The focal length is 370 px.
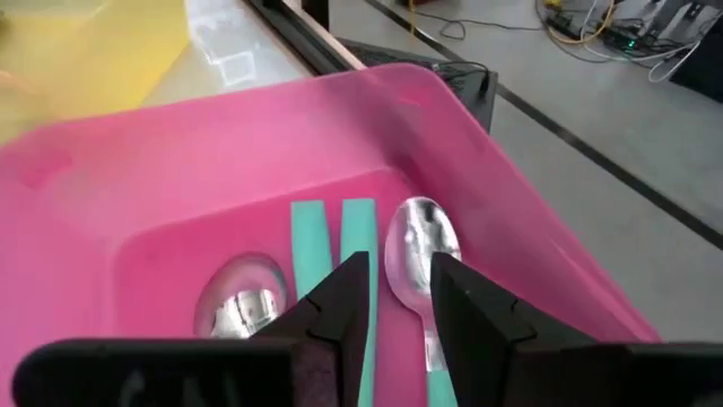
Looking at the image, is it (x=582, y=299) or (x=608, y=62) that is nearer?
(x=582, y=299)

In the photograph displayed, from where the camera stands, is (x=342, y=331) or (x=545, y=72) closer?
(x=342, y=331)

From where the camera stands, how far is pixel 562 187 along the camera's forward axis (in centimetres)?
138.5

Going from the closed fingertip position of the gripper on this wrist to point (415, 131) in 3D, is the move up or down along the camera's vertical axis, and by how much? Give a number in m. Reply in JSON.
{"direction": "up", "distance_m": 0.062}

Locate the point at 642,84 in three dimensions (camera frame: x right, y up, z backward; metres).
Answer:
(1.453, 0.638, -1.884)

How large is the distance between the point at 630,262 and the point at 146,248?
1.43m

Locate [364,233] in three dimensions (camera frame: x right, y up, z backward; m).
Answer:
(-0.001, -0.015, -0.197)

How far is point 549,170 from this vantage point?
4.710 feet

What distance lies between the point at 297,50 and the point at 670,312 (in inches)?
52.75

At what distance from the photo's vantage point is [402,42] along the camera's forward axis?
6.575 feet

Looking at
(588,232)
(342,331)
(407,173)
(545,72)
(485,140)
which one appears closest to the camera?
(342,331)

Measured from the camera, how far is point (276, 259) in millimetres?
194

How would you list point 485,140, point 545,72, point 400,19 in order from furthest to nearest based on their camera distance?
point 400,19
point 545,72
point 485,140

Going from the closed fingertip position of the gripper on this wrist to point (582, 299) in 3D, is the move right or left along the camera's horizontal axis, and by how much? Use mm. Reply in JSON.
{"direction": "right", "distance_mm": 74}

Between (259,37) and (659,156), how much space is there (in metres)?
1.81

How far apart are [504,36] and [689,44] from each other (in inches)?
34.98

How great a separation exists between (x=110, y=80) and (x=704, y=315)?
1.53m

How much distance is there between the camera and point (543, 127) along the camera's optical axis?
1602mm

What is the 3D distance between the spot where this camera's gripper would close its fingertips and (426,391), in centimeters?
8.0

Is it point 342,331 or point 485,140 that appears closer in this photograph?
point 342,331

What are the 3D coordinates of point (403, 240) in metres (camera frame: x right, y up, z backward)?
(0.021, -0.019, -0.196)

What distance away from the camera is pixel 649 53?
1.96 m

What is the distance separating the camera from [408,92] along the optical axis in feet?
0.69

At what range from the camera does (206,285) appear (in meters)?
0.19

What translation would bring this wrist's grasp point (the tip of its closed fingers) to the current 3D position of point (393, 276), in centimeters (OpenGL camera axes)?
(0.4, -1.8, -7.7)

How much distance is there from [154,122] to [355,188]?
114mm

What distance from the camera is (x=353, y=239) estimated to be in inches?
7.62
